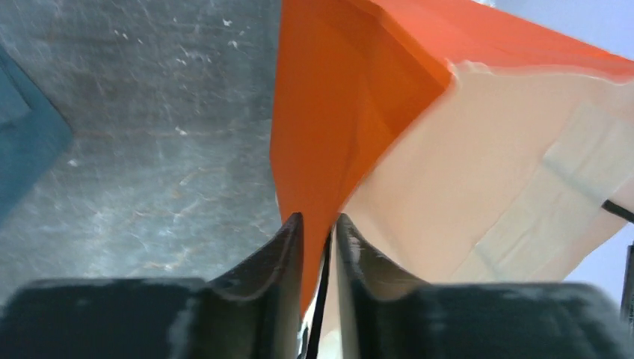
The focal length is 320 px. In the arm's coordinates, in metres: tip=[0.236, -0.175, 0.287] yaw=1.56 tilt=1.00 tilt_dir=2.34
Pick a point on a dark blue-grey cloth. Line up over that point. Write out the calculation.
Dark blue-grey cloth: at (36, 136)
Going straight down, the gripper lands at: (118, 154)
Error right in the image ~ -0.061 m
Error up in the image ~ 0.025 m
Image right, in the arm's axes = (cos(yaw), sin(yaw)) = (cos(1.56), sin(1.56)) = (0.011, 1.000)
Image up, in the arm's axes = (-sin(yaw), cos(yaw)) = (-1.000, 0.011)
Move = error right * image right + error up * image up = -0.061 * (0.011, 1.000) + 0.025 * (-1.000, 0.011) = (-0.026, -0.061) m
Goal = tip + move = (0.236, -0.175) + (-0.026, -0.061) = (0.210, -0.236) m
Distance to move = sqrt((-0.026)**2 + (-0.061)**2) = 0.066 m
Lined up already (within 0.02 m)? 0.066 >= 0.02, so no
